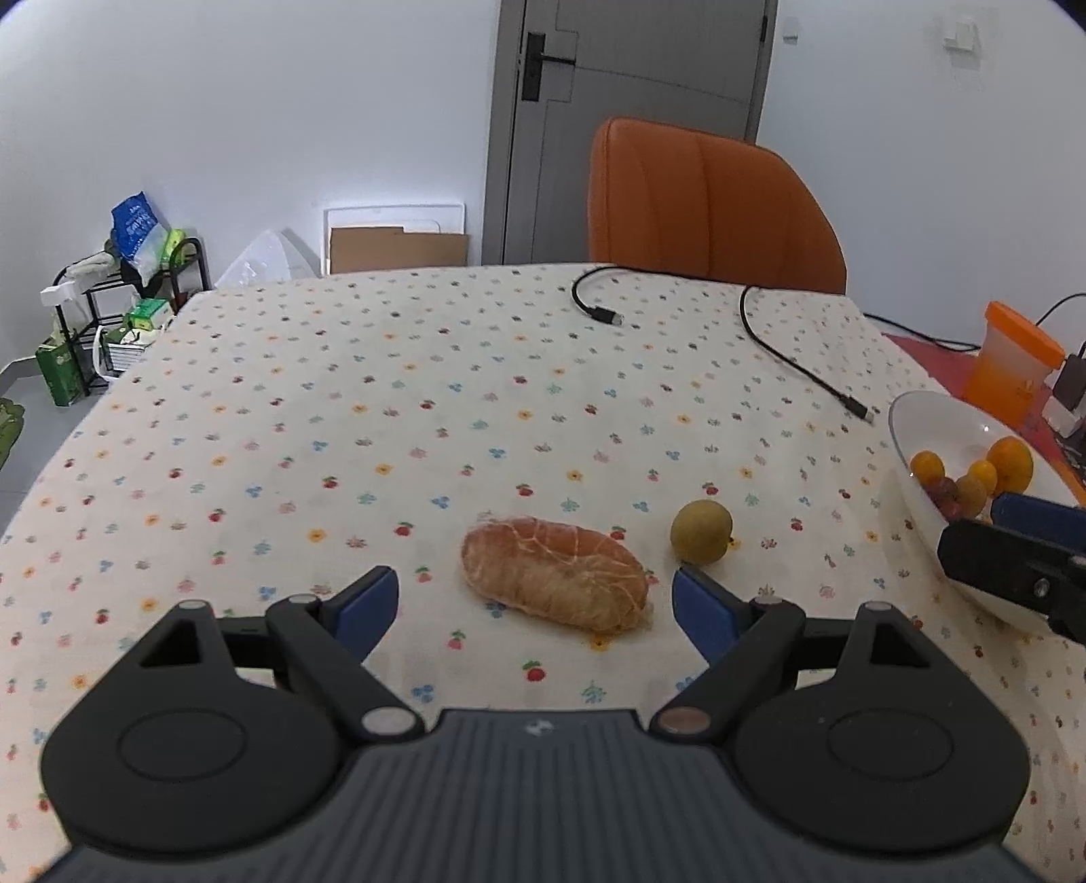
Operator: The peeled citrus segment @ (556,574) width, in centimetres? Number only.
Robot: 4
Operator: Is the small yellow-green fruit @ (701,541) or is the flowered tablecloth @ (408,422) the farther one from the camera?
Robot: flowered tablecloth
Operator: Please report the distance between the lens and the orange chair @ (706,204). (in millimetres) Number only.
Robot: 599
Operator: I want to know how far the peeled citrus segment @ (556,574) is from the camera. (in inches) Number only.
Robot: 7
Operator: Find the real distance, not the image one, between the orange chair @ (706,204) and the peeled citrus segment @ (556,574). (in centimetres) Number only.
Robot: 61
